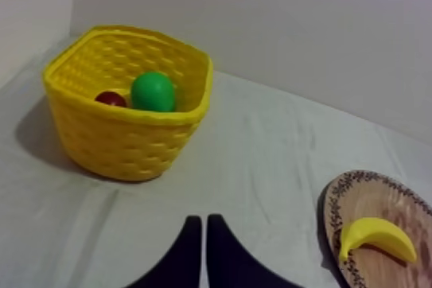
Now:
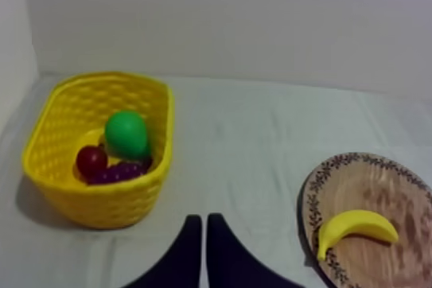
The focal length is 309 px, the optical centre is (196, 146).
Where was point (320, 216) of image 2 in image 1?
[340, 220]
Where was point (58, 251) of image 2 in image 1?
[48, 190]
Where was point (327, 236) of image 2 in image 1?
[350, 236]
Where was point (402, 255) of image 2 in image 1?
[417, 279]
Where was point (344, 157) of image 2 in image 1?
[365, 174]
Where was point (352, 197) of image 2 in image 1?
[371, 212]
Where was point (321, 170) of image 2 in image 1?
[343, 179]
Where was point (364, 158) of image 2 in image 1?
[384, 180]
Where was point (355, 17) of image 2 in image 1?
[389, 50]
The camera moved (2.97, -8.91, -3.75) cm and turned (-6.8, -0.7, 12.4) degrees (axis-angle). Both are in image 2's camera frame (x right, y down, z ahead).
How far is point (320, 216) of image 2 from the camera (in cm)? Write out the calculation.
Match in image 1: (340, 220)
Lens distortion: too large to triangulate
Depth ≈ 40.9 cm
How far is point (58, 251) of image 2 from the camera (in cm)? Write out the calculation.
Match in image 1: (48, 190)
Lens distortion: too large to triangulate
Depth ≈ 34.5 cm
